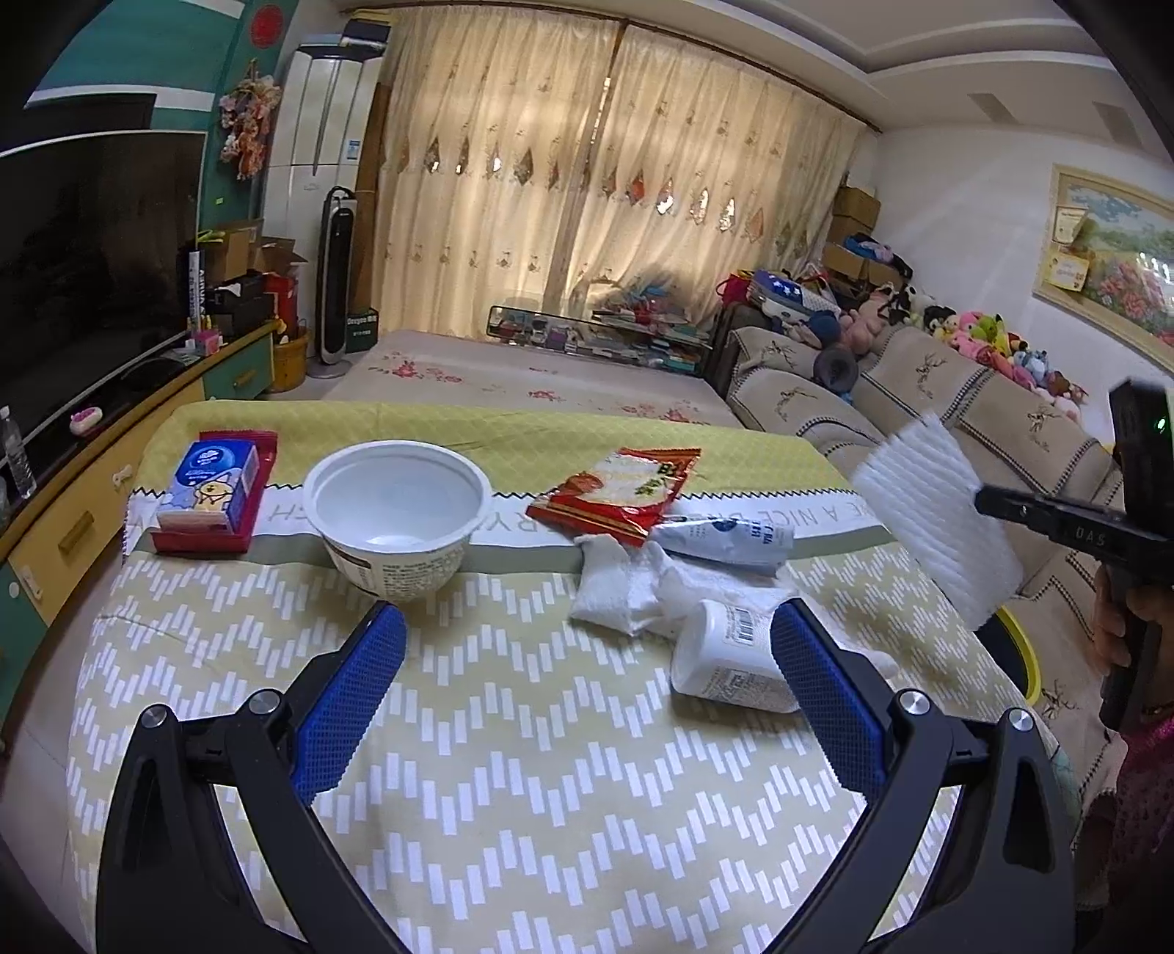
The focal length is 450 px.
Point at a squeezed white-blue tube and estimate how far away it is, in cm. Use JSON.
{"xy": [723, 539], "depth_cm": 26.3}
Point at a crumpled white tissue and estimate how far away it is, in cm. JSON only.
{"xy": [632, 580], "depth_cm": 21.8}
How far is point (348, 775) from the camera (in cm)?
12.6
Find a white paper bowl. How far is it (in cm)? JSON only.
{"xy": [400, 505], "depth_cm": 23.0}
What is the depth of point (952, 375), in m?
1.390
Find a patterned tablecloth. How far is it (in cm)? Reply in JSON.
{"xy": [514, 771], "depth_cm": 14.8}
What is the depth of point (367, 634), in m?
0.089
